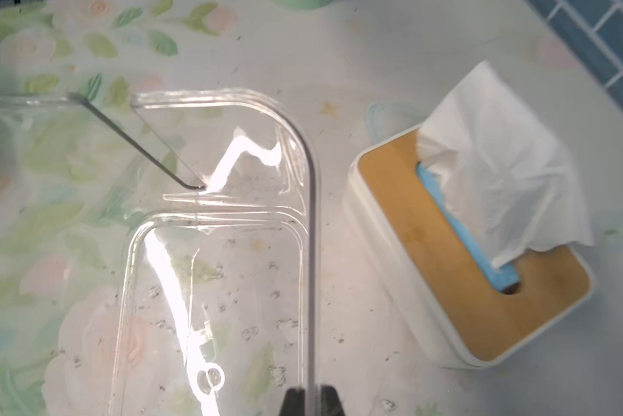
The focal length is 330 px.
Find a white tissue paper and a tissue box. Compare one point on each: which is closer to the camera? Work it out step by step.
White tissue paper: at (503, 167), depth: about 21.3 cm
Tissue box: at (470, 325), depth: about 23.5 cm
Depths: 21.3 < 23.5
Answer: white tissue paper
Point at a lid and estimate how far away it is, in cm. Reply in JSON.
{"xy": [82, 347], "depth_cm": 28.7}
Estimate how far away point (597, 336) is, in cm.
30.5
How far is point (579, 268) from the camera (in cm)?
25.3
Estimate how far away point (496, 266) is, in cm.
24.8
